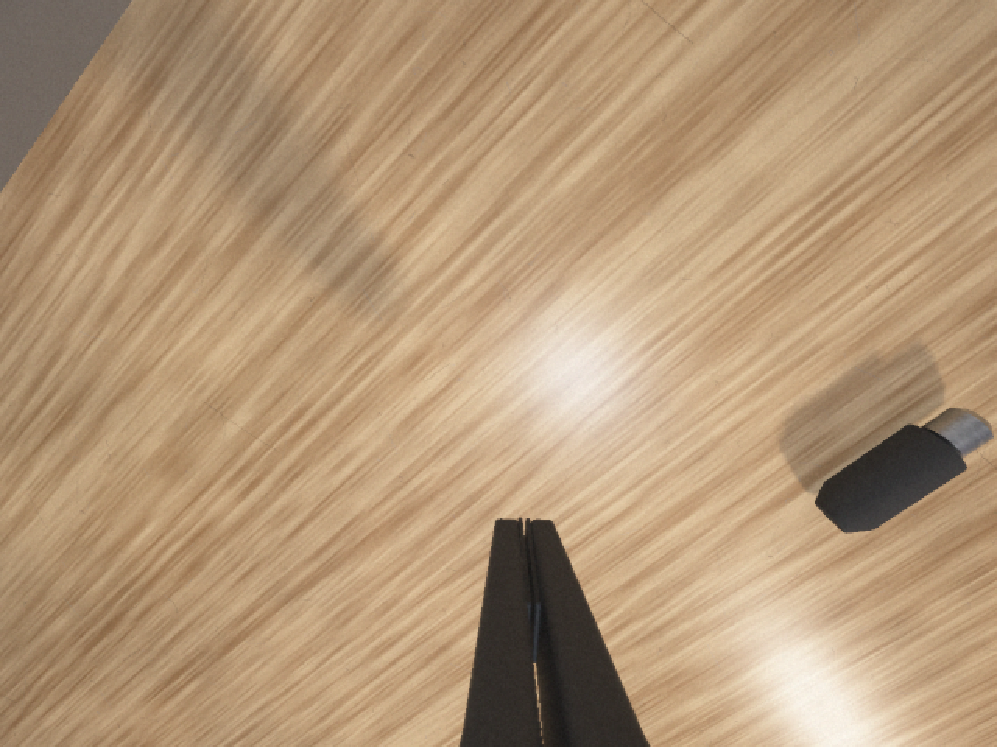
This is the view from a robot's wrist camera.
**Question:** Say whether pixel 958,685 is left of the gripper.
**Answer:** No

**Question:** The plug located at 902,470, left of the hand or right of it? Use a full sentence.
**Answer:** To line up with the plug located at 902,470, the gripper must shift right.

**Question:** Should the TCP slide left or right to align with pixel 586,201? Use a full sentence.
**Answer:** Compared with the jaws, pixel 586,201 is off to the right.

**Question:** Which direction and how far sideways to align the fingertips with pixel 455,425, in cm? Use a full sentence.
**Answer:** The arm's lateral step to align the jaws with pixel 455,425 is 2.2 cm left.

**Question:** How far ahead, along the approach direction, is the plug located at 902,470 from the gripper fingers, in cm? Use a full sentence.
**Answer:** Depth-wise, along the approach, the plug located at 902,470 lies in front of the fingers by 1.9 cm.

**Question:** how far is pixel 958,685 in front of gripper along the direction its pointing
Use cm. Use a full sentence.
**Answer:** In the gripper's forward direction, the gap from the tips to pixel 958,685 measures 2.9 cm.

